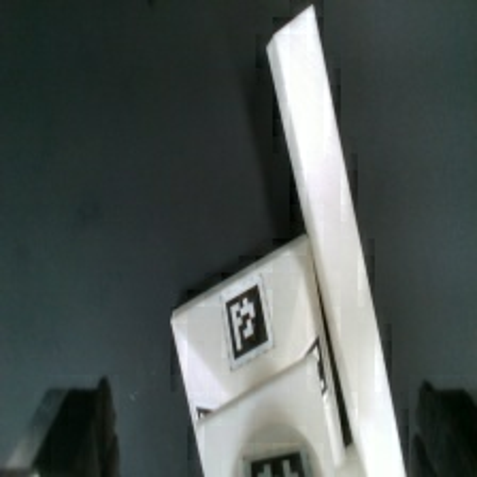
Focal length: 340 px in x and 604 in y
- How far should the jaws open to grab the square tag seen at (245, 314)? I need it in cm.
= 2.5
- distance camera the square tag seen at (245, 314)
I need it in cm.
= 19.1
